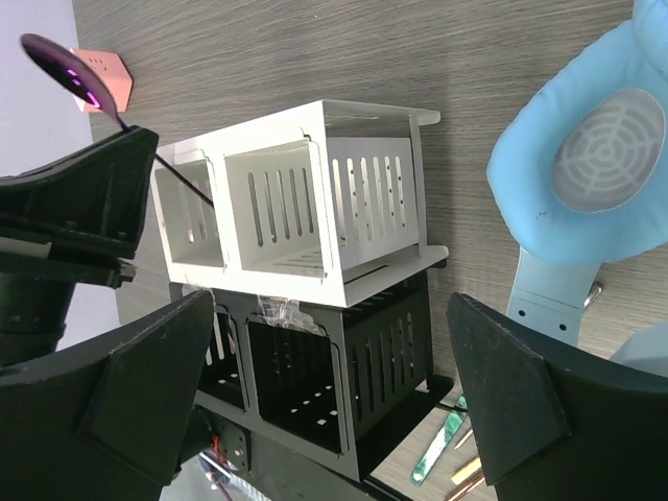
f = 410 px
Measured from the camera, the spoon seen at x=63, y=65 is 0.23 metres away.
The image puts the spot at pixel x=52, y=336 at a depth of 0.23 metres.
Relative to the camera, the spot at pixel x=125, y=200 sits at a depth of 0.26 metres.
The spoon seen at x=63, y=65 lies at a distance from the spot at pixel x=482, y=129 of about 0.26 metres.
